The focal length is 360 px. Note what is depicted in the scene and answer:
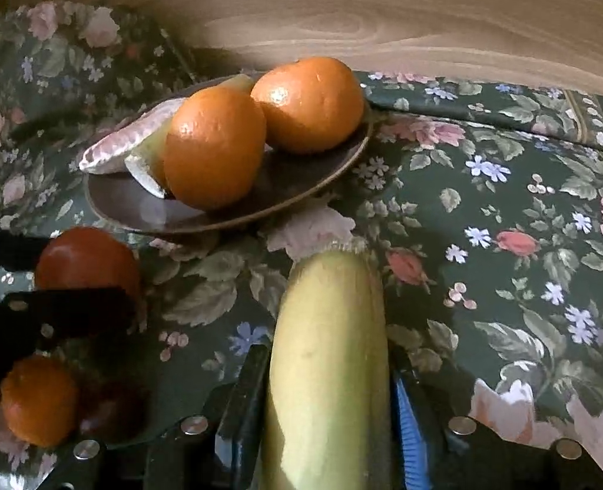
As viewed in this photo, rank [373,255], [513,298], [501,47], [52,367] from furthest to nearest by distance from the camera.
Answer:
[501,47], [373,255], [513,298], [52,367]

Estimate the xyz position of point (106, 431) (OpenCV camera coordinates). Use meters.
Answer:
(-0.072, 0.066, 0.106)

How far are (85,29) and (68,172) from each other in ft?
0.50

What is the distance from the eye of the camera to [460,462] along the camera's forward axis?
61 mm

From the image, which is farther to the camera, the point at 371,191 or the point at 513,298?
the point at 371,191

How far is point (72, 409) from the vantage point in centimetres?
10.5

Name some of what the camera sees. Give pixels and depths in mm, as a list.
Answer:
- dark green cloth [539,255]: 152 mm
- dark reddish-brown fruit [113,410]: 109 mm
- small orange fruit [39,400]: 97 mm

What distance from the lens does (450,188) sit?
19.4cm

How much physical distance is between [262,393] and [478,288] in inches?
4.08

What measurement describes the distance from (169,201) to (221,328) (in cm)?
9.5

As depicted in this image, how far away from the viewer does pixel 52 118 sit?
29.8cm

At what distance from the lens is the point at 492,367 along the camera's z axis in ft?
0.37

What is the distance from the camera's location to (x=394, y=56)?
1.015 ft

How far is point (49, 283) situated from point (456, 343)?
165 millimetres

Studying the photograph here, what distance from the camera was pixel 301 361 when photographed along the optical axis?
3.58 inches

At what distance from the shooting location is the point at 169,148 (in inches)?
6.21

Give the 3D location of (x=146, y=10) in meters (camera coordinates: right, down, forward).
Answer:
(-0.184, -0.275, 0.331)

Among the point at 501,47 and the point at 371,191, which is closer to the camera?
the point at 371,191
